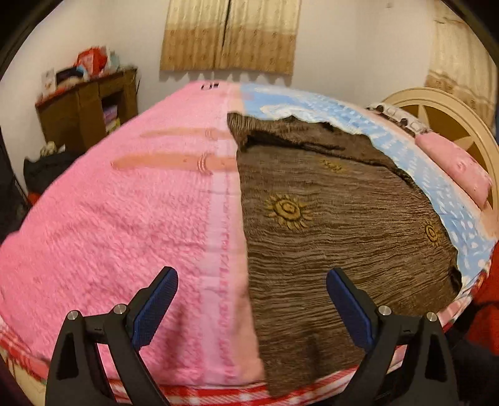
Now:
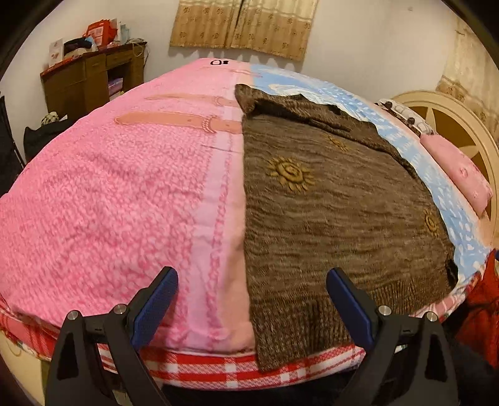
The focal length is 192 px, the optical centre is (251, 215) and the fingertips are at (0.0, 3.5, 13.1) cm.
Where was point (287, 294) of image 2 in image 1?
[291, 331]
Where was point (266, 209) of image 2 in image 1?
[266, 253]
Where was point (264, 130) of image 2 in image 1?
[259, 163]
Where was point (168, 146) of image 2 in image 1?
[167, 194]
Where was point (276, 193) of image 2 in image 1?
[275, 234]
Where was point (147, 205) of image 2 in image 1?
[154, 260]
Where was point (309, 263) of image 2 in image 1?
[311, 300]
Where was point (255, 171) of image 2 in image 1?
[253, 215]
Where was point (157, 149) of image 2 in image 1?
[156, 198]
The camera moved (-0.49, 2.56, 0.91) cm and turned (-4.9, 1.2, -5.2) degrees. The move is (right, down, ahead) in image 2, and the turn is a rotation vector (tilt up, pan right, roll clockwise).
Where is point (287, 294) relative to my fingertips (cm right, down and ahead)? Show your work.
In image 1: (291, 331)
Lens distortion: too large to triangulate
Depth by eye ≈ 12.4 cm
Right of the camera ≈ 2.5 cm
Down from the camera ≈ 5.5 cm
From the fingertips = (right, down, depth) - fingertips = (2.5, 5.5, 12.4) - (0.0, 3.5, 13.1) = (2.5, 2.0, -0.7) cm
Between the fingers? maybe
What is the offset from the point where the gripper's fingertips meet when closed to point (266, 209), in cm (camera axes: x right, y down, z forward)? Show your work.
In image 1: (266, 253)
Lens distortion: small
With the camera's turn undone = (266, 253) rotated by (4.9, -1.2, 5.2) degrees = (259, 237)
Disparity in y = 237 - 209 = 28 px
Pixels from centre = 237 - 215 = 22 px
Depth = (focal length · move down - pixels from centre · move ahead) / disparity = (192 · 2.56 - 22 · 0.91) / 28 = (491.52 - 20.02) / 28 = 471.5 / 28 = 16.8 cm
Right of the camera = (x - centre x) · depth / focal length = (266 - 251) · 16.8 / 192 = 1.3 cm
Down from the camera = (y - centre y) · depth / focal length = (209 - 215) · 16.8 / 192 = -0.5 cm
From the fingertips = (right, down, depth) - fingertips = (1.3, -0.5, 16.8) - (0.0, 3.5, 13.1) = (1.3, -4.0, 3.7) cm
Between the fingers? no
